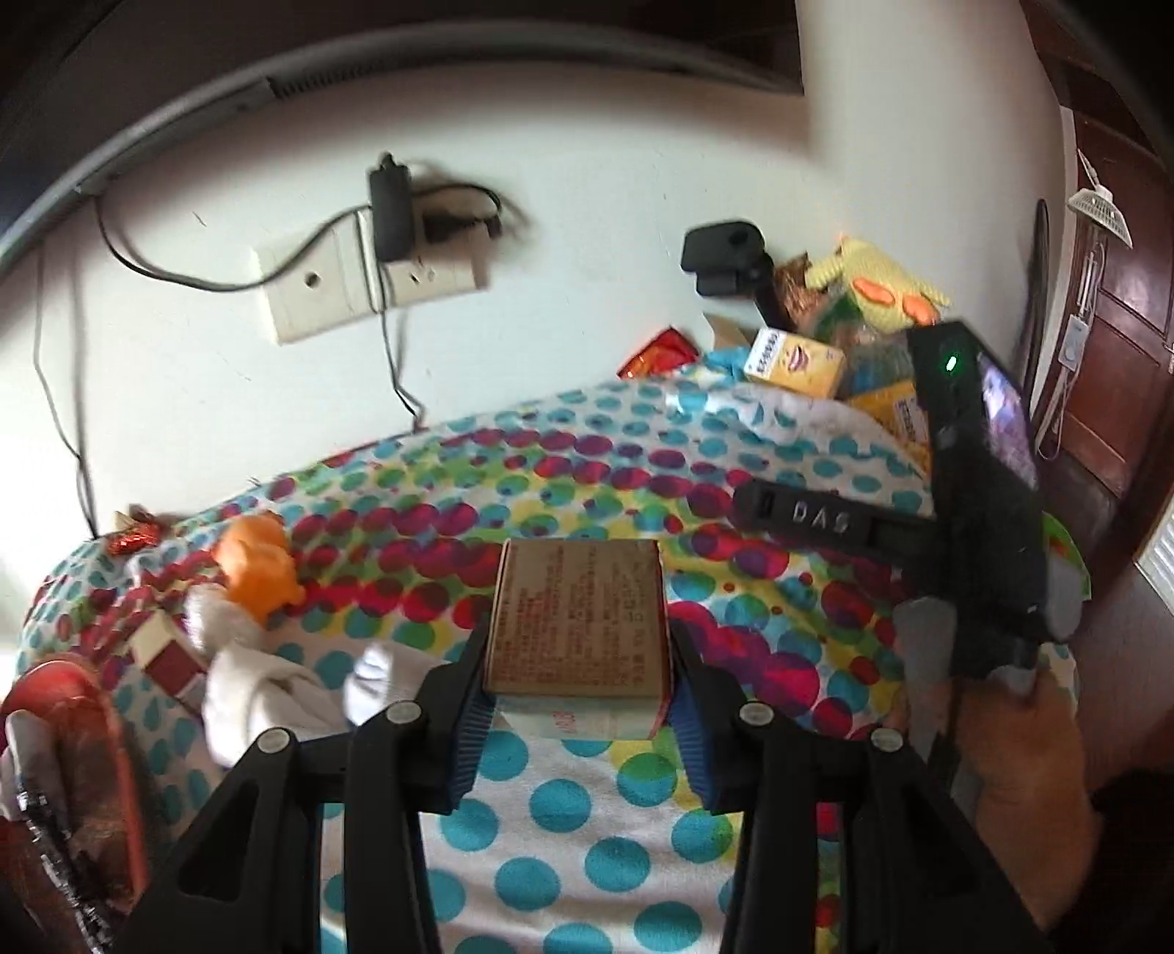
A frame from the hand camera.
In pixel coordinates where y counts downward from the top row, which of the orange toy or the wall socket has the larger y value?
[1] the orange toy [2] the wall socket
1
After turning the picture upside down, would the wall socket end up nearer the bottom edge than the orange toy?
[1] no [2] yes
2
